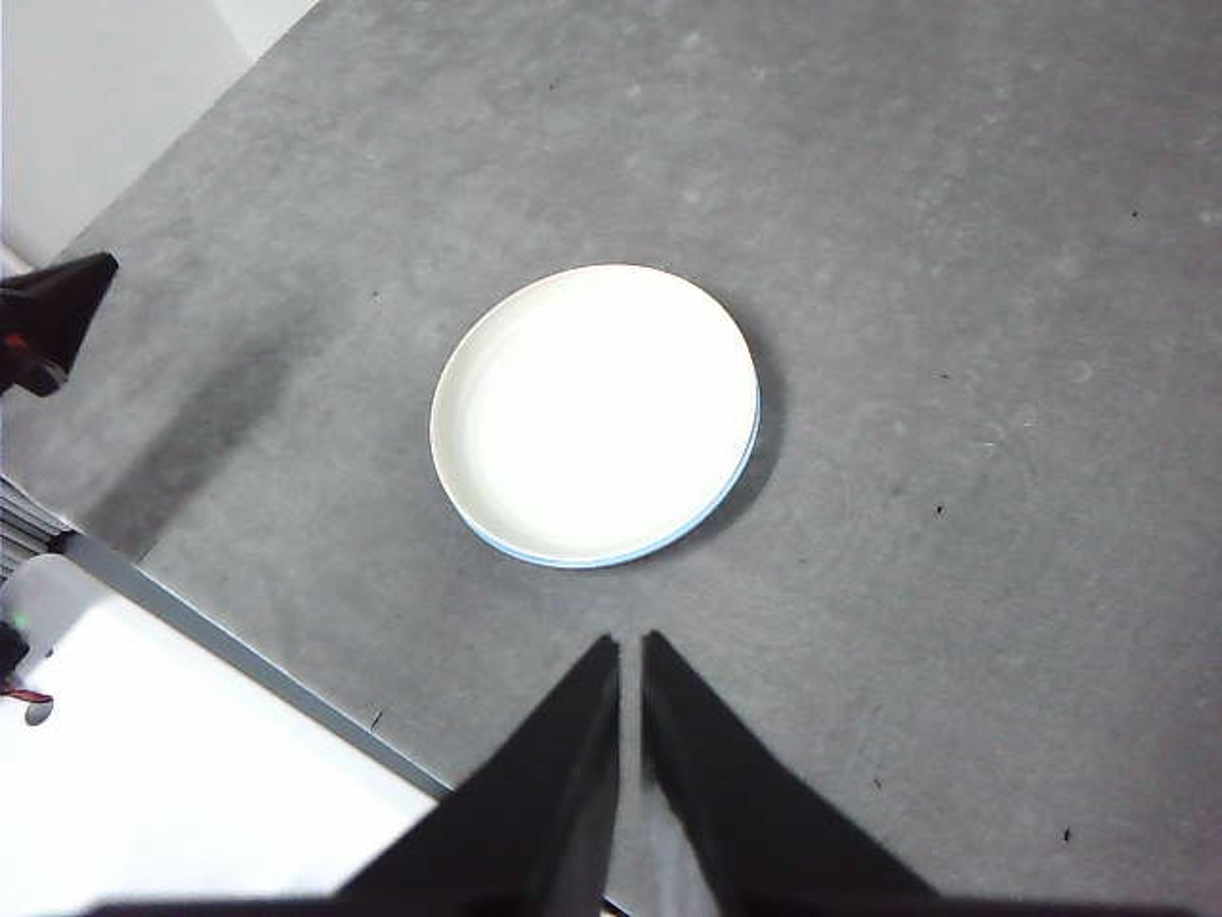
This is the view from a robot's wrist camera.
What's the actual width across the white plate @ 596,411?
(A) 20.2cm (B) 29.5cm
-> (A) 20.2cm
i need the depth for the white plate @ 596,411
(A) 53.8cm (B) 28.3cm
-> (A) 53.8cm
